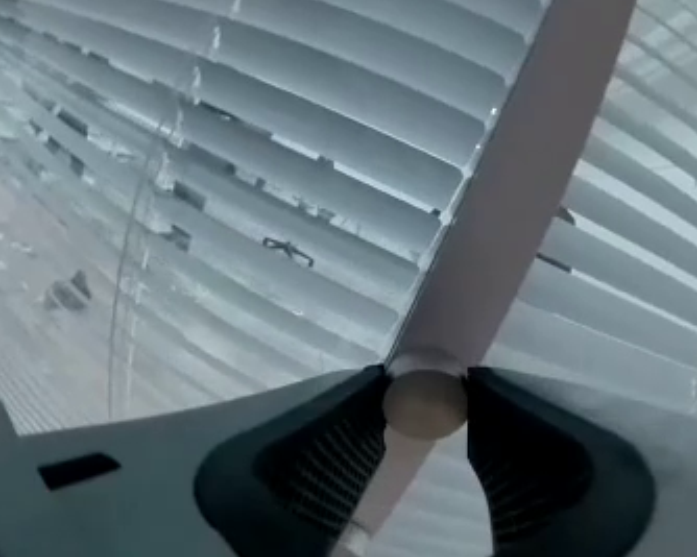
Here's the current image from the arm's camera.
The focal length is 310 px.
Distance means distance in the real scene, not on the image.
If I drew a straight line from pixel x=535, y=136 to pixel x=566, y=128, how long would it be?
approx. 1.3 cm

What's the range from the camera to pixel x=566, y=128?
approx. 8.9 cm

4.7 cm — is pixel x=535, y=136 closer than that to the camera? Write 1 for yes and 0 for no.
0

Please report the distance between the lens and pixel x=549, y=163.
approx. 9.4 cm

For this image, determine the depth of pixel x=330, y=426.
approx. 8.7 cm

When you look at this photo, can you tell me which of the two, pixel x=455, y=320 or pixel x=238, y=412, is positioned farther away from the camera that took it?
pixel x=455, y=320

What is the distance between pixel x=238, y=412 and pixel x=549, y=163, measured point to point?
approx. 12.6 cm

